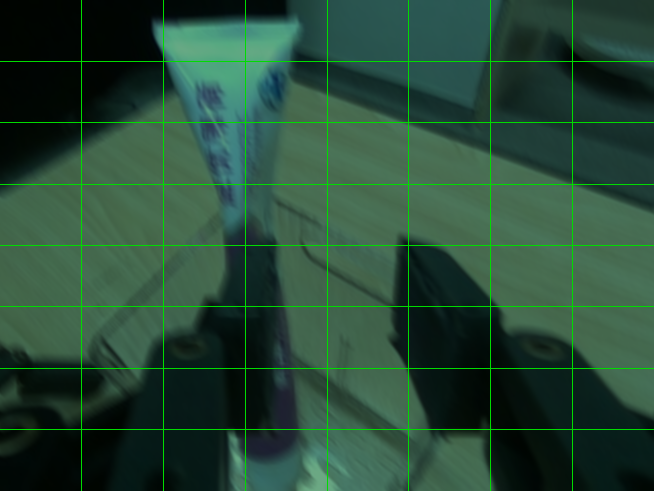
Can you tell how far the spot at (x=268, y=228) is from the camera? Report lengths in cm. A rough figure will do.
Looks like 18 centimeters.

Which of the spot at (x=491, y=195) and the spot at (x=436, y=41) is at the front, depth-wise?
The spot at (x=491, y=195), it seems.

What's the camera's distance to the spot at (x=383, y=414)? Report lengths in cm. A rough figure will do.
It's 24 centimeters away.

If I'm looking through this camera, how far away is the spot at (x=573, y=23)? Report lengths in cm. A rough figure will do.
111 centimeters or so.

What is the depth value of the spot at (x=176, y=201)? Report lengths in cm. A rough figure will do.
The depth is 35 centimeters.

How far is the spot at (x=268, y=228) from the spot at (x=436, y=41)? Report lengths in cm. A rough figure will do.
Just about 132 centimeters.

